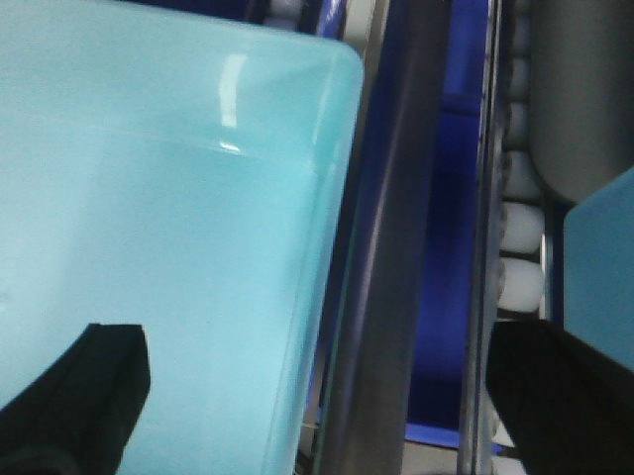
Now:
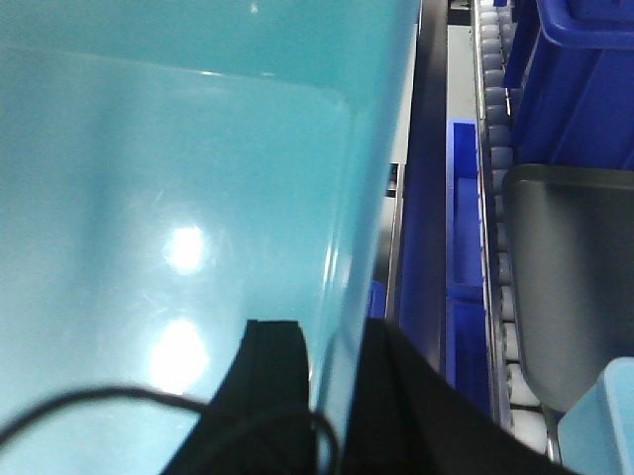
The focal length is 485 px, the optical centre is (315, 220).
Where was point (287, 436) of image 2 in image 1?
on the gripper
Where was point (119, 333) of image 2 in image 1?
out of view
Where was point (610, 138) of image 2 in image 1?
out of view
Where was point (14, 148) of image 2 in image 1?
out of view
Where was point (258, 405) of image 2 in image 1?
on the gripper
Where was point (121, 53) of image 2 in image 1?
out of view
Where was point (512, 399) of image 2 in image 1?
[507, 190]
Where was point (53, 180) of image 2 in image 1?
out of view
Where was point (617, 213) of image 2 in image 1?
out of view
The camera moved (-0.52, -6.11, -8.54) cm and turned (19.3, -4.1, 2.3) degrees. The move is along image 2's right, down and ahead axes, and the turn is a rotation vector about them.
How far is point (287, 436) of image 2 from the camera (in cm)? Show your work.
Same point in image 1: it moves with the camera, so can't triangulate
Depth: about 7.7 cm
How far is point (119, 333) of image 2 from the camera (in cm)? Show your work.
Same point in image 1: out of view, so can't triangulate
Depth: about 21.1 cm
